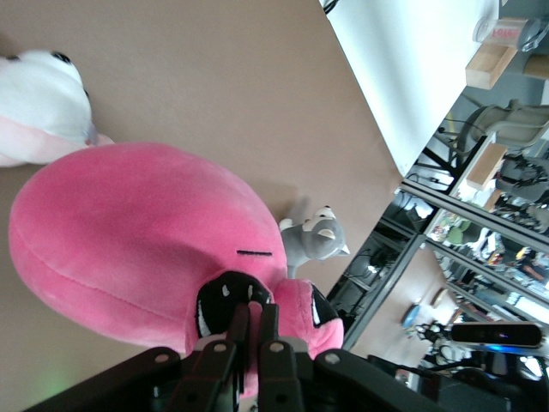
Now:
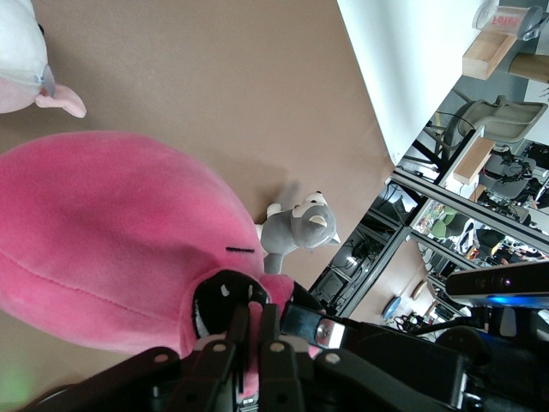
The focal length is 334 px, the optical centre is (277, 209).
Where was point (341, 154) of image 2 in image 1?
[348, 169]
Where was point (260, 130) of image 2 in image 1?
[269, 153]
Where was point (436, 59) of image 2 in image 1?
[437, 74]
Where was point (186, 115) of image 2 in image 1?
[202, 145]
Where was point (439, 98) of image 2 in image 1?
[444, 109]
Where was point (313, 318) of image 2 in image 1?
moved
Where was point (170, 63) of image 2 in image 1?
[186, 102]
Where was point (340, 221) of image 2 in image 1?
[350, 232]
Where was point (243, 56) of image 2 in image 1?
[250, 89]
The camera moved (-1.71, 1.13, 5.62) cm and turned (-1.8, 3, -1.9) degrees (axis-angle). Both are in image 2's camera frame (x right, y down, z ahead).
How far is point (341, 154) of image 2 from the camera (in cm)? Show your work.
In image 1: (348, 169)
Lens distortion: small
Without the rotation = (348, 169) rotated by (1.8, -3, 1.9) degrees = (332, 161)
Parallax in x = 332 - 341 = -9 px, too small to triangulate
Depth by eye: about 92.7 cm
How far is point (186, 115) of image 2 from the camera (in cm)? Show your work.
In image 1: (202, 145)
Lens distortion: small
Without the rotation = (202, 145) rotated by (1.8, -3, 1.9) degrees = (185, 130)
Parallax in y = 130 - 115 = 15 px
Pixels from centre = 130 - 209 = -79 px
Depth = (focal length * move down - pixels from centre * move ahead) / parallax = (334 * 1.13 - (-79) * 5.62) / 15 = (377.42 - (-443.98)) / 15 = 821.4 / 15 = 54.8 cm
